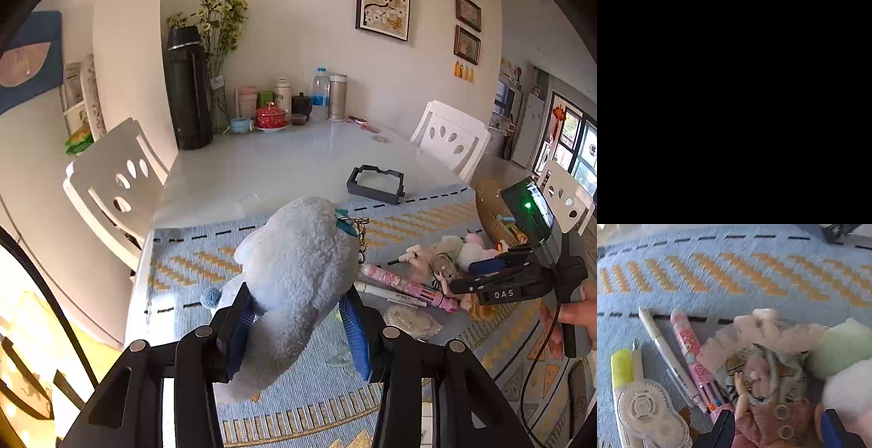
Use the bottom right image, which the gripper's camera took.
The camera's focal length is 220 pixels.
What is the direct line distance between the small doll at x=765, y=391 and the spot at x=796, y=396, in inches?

0.8 inches

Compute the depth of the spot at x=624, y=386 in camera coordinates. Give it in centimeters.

17.4 centimeters

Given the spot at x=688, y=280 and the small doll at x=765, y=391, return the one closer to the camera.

the small doll at x=765, y=391

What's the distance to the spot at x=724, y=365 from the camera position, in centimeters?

14.6 centimeters

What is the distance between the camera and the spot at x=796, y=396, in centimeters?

12.6 centimeters

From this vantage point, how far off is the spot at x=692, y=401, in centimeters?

16.6 centimeters

